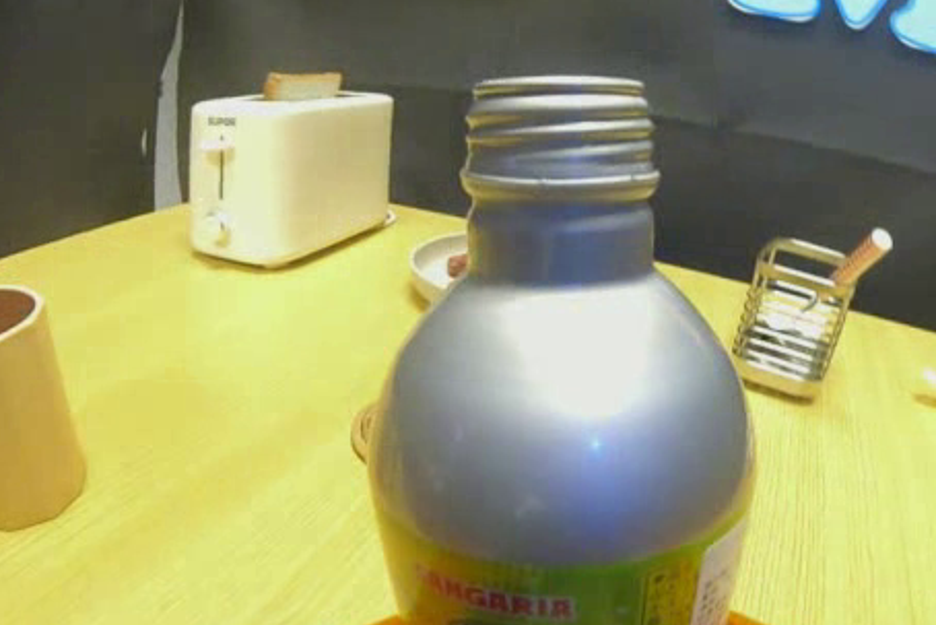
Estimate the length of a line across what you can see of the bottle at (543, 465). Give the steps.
Actual size ≈ 5.5 cm
Edge pixels: (372, 465), (751, 465)
Size in pixels = 751 - 372 = 379 px
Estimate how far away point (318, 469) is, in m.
0.319
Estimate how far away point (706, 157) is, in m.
0.745
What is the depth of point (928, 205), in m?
0.672
